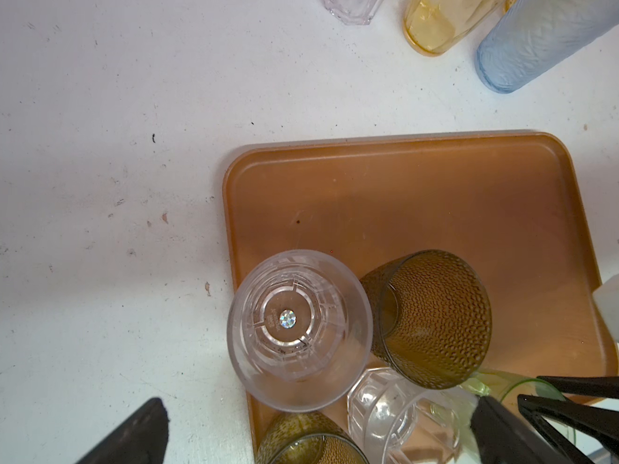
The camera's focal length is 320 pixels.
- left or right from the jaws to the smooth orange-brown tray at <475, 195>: Right
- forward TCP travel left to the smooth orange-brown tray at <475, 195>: 24.9 centimeters
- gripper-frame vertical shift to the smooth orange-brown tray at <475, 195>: 2.2 centimeters down
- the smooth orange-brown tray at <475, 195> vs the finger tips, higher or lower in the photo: Higher
